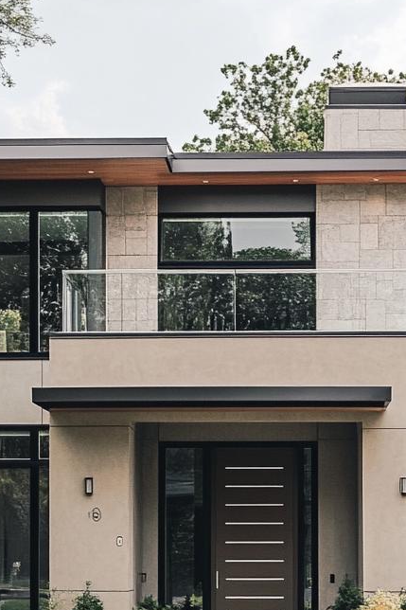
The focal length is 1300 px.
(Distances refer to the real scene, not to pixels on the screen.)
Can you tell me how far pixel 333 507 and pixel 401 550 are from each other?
179cm

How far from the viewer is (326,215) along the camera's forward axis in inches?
691

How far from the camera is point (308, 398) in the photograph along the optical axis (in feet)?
48.3

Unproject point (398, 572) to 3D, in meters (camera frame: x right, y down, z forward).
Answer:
(2.24, 3.06, 14.89)

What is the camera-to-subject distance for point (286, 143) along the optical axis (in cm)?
3533

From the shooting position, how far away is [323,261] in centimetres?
1744

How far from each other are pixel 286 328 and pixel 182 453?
2.41 metres

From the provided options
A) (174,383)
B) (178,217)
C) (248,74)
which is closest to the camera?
(174,383)

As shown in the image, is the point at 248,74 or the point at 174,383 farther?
the point at 248,74

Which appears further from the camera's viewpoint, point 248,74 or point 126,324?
point 248,74

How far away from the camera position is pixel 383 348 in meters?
15.2

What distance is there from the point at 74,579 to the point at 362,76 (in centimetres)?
2410

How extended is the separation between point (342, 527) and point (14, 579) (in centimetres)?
422

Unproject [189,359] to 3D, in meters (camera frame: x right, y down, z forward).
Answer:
(-0.15, 0.63, 15.01)

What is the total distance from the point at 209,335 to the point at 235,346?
0.32 meters

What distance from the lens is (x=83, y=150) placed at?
16.1 metres

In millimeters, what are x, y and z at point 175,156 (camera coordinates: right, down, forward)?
(-352, -1870, 16696)

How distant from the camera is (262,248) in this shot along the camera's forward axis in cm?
1756

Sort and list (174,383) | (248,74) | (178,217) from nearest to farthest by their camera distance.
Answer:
(174,383) → (178,217) → (248,74)

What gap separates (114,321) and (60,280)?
160 centimetres

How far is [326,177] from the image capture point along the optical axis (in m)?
17.3

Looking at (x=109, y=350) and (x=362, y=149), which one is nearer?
(x=109, y=350)

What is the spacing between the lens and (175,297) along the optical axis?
622 inches
